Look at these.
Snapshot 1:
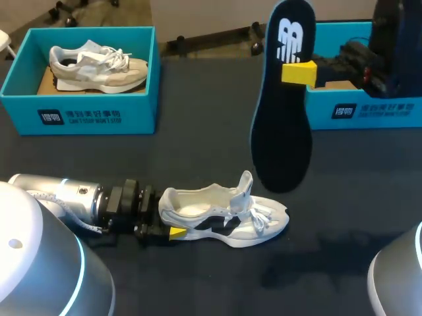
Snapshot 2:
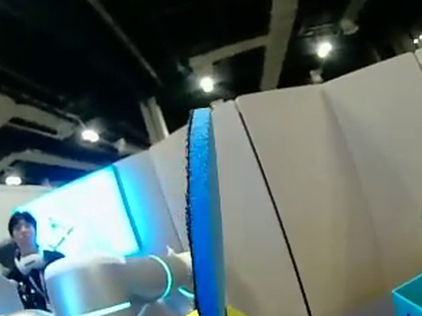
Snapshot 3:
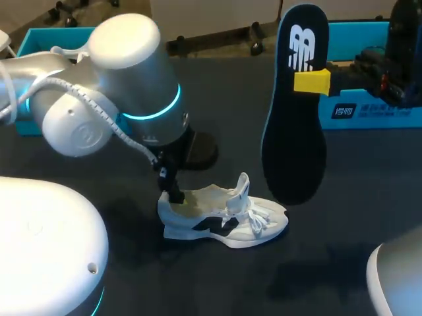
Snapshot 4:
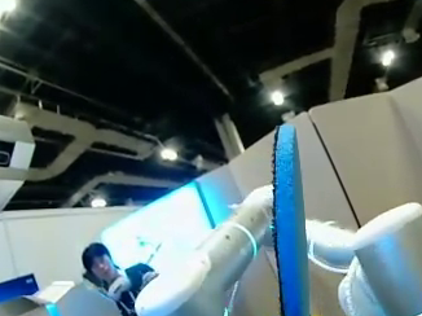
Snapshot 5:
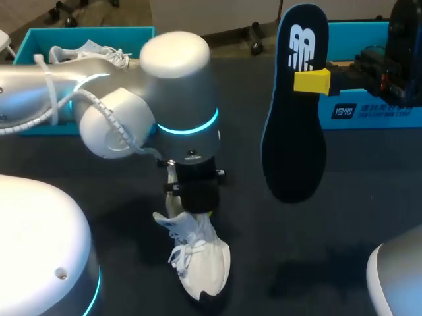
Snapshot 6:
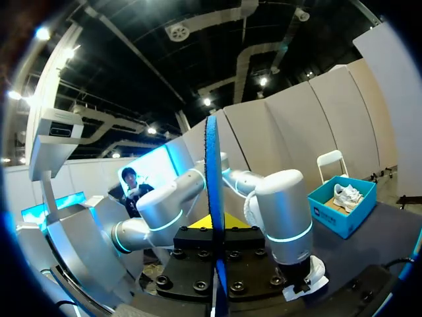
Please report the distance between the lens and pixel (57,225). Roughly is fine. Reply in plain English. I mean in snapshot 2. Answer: The distance between the lens and pixel (57,225) is 191 centimetres.
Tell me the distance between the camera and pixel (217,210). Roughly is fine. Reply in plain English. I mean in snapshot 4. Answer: The distance from the camera to pixel (217,210) is 212 centimetres.
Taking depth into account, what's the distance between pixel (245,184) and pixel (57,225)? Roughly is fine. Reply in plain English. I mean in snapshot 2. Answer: A string stretched from pixel (245,184) to pixel (57,225) would measure 144 centimetres.
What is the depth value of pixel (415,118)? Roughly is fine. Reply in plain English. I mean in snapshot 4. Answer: Pixel (415,118) is at a depth of 158 centimetres.
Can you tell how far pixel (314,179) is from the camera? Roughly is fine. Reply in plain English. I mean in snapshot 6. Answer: The distance between the camera and pixel (314,179) comes out to 180 centimetres.
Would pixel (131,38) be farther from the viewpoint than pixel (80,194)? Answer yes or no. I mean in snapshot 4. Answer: No.
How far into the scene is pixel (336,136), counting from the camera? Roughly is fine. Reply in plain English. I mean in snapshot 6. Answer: The distance between the camera and pixel (336,136) comes out to 153 centimetres.
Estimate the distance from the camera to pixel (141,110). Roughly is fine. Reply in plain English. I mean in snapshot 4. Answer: The estimated depth of pixel (141,110) from the camera is 472 centimetres.
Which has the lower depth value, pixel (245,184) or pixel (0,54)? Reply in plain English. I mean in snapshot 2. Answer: Depth-wise, of pixel (245,184) and pixel (0,54), the nearer is pixel (245,184).
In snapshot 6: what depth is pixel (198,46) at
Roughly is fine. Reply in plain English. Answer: Judging by eye, pixel (198,46) is 265 centimetres from the camera.
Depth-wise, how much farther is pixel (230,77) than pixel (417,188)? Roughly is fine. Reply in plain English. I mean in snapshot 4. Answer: Compared with pixel (417,188), pixel (230,77) is farther from the lens by 315 centimetres.
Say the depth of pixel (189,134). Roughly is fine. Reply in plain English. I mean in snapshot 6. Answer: Seen from the camera, pixel (189,134) lies at a depth of 202 centimetres.
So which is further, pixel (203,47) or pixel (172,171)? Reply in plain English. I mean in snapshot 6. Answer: Between pixel (172,171) and pixel (203,47), the one that lies farther from the camera is pixel (203,47).
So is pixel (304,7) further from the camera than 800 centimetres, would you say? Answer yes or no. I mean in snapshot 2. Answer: No.
